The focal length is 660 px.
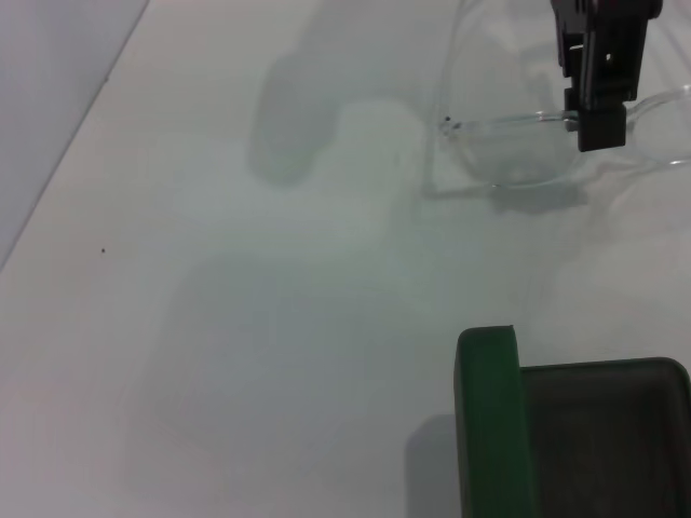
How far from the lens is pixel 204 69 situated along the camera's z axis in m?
0.407

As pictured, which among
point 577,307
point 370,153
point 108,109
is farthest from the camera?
point 108,109

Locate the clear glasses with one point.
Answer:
[507,151]

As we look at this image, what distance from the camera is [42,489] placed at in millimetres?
305

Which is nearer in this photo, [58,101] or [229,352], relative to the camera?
[229,352]

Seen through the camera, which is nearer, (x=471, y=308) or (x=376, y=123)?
(x=471, y=308)

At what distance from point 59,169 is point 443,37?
0.788ft

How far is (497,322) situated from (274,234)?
0.120 m

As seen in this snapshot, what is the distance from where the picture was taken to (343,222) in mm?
322

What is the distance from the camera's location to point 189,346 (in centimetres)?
31.6

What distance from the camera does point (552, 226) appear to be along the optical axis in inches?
11.28

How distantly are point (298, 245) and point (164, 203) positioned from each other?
0.090 m

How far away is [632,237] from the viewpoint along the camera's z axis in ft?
0.898

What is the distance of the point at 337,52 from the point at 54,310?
8.32 inches

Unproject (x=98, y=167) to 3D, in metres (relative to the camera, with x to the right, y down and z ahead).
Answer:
(-0.143, -0.056, 0.395)

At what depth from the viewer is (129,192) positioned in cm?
37.7

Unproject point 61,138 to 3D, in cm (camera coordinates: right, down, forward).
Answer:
(-16.9, -7.5, 40.6)

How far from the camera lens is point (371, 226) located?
1.035ft
